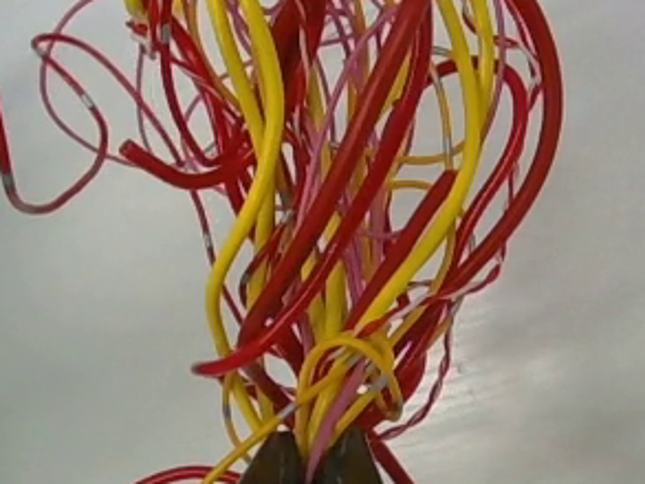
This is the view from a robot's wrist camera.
farther from lens, the spot at (82, 245) or the spot at (604, 218):
the spot at (82, 245)
the spot at (179, 221) depth from viewpoint:
29.6 centimeters
depth to the spot at (302, 262):
13.6 centimeters
the spot at (536, 108) z-depth:
24.8 centimeters
point-to-point distance the spot at (604, 218)–the spot at (141, 236):
15.4 centimeters
distance camera to the spot at (141, 236):
30.3 centimeters
